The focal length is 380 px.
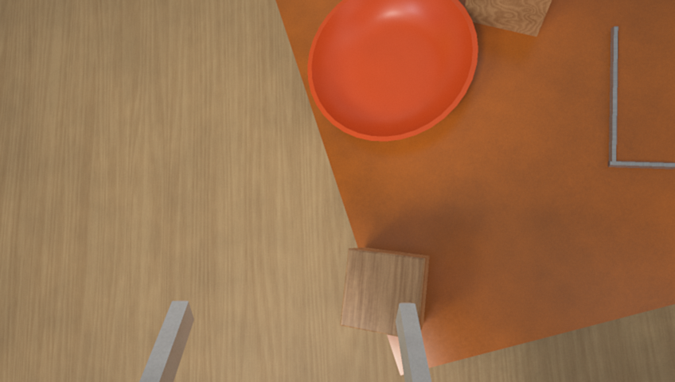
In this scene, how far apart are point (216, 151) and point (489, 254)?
21.0cm

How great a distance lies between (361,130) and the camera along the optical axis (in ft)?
0.82

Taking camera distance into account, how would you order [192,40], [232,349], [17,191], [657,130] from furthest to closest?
[17,191] > [192,40] > [232,349] > [657,130]

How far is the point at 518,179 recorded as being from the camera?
0.23 m

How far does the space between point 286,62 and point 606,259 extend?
246 millimetres

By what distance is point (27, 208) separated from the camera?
0.35 m

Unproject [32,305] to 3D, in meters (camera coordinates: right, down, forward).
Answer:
(-0.265, 0.100, 0.333)

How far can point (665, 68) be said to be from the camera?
22.0cm

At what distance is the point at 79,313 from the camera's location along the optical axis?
12.51 inches

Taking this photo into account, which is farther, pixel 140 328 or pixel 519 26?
pixel 140 328

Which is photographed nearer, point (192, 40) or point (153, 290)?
point (153, 290)

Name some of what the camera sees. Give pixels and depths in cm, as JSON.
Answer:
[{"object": "bowl", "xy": [392, 65], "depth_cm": 26.2}, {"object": "block", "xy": [382, 288], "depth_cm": 20.7}, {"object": "hex key", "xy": [614, 115], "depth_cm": 22.1}]

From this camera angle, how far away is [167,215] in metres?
0.30

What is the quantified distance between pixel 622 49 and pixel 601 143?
2.28 inches

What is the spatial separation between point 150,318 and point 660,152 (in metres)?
0.36

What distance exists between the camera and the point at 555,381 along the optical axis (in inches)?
8.50

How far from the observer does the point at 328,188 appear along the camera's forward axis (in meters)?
0.27

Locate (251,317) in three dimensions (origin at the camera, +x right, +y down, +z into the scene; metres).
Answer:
(-0.062, 0.091, 0.273)
